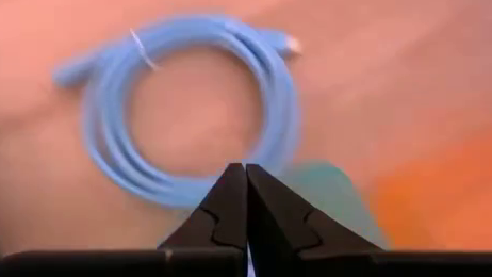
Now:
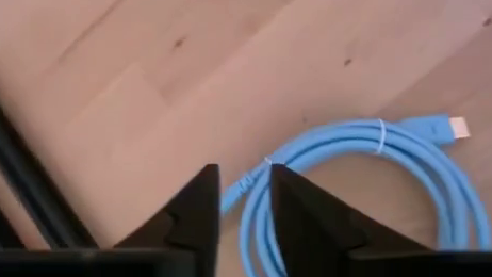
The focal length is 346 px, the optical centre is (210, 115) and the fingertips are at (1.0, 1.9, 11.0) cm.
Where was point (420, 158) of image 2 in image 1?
[265, 65]
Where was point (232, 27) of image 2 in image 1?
out of view
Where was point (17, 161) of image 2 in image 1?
out of view
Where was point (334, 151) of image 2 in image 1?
[197, 42]
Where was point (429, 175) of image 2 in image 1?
[268, 81]
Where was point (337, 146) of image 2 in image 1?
[200, 39]
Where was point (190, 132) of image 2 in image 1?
[68, 4]
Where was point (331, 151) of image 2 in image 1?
[194, 42]
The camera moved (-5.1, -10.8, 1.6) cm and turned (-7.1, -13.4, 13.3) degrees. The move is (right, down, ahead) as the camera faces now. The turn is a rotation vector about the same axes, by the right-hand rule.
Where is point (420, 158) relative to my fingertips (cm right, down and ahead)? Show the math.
Same point in image 1: (265, 65)
Lens distortion: small
Without the rotation = (265, 65) rotated by (7.1, 13.4, -13.3) degrees = (335, -7)
Shift in y = -7 - 158 = -165 px
Pixels from centre = -7 - 115 = -122 px
Depth = (focal length · move down - pixels from centre · move ahead) / shift = (346 · (-10.8) - (-122) · 1.6) / (-165) = (-3736.8 - (-195.2)) / (-165) = -3541.6 / (-165) = 21.5 cm
Right of the camera ≈ 13.2 cm
Down from the camera ≈ 2.7 cm
From the fingertips = (right, down, depth) - fingertips = (13.2, 2.7, 21.5) - (1.0, 1.9, 11.0) = (12.2, 0.8, 10.5) cm
Between the fingers? no
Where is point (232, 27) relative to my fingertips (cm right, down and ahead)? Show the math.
Same point in image 1: out of view, so can't triangulate
Depth ≈ 24.6 cm
Right of the camera = (x - centre x) · depth / focal length = (232 - 210) · 24.6 / 346 = 1.6 cm
Down from the camera = (y - centre y) · depth / focal length = (27 - 115) · 24.6 / 346 = -6.3 cm
From the fingertips = (right, down, depth) - fingertips = (1.6, -6.3, 24.6) - (1.0, 1.9, 11.0) = (0.6, -8.2, 13.6) cm
Between the fingers? no
